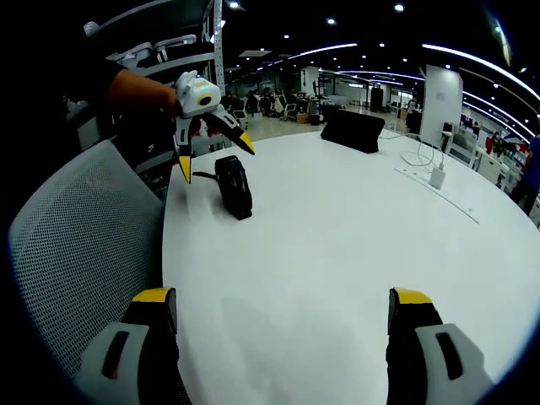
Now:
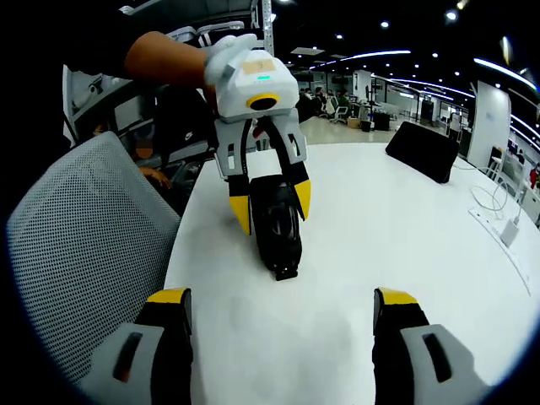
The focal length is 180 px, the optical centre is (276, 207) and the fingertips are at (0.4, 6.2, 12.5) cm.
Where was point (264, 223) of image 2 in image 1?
[226, 182]
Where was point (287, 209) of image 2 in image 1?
[238, 171]
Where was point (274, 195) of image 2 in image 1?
[230, 164]
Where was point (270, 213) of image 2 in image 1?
[229, 174]
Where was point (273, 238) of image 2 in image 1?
[232, 190]
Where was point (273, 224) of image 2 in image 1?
[231, 180]
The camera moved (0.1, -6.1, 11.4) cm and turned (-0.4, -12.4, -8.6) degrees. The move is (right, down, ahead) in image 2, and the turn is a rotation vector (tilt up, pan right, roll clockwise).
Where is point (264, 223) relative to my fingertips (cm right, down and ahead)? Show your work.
In image 1: (226, 182)
Lens distortion: small
Without the rotation = (226, 182) rotated by (0.4, 12.4, 8.6) degrees = (270, 177)
Parallax in y = 177 - 223 = -46 px
Pixels from centre = 177 - 207 = -30 px
Depth = (focal length * move down - pixels from centre * move ahead) / parallax = (180 * (-6.1) - (-30) * 11.4) / (-46) = (-1098 - (-342)) / (-46) = -756 / (-46) = 16.4 cm
Right of the camera = (x - centre x) * depth / focal length = (264 - 276) * 16.4 / 180 = -1.1 cm
Down from the camera = (y - centre y) * depth / focal length = (223 - 207) * 16.4 / 180 = 1.5 cm
Offset = (right, down, depth) - fingertips = (-1.1, 1.5, 16.4) - (0.4, 6.2, 12.5) = (-1.5, -4.7, 3.9) cm
Between the fingers? no
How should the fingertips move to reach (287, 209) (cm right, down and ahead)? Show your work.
In image 1: (238, 171)
Lens distortion: small
Without the rotation = (238, 171) rotated by (0.4, 12.4, 8.6) degrees = (283, 168)
Parallax in y = 168 - 209 = -41 px
Pixels from centre = 168 - 207 = -39 px
Depth = (focal length * move down - pixels from centre * move ahead) / parallax = (180 * (-6.1) - (-39) * 11.4) / (-41) = (-1098 - (-444.6)) / (-41) = -653.4 / (-41) = 15.9 cm
Right of the camera = (x - centre x) * depth / focal length = (287 - 276) * 15.9 / 180 = 1.0 cm
Down from the camera = (y - centre y) * depth / focal length = (209 - 207) * 15.9 / 180 = 0.2 cm
Offset = (right, down, depth) - fingertips = (1.0, 0.2, 15.9) - (0.4, 6.2, 12.5) = (0.6, -6.0, 3.4) cm
Between the fingers? no
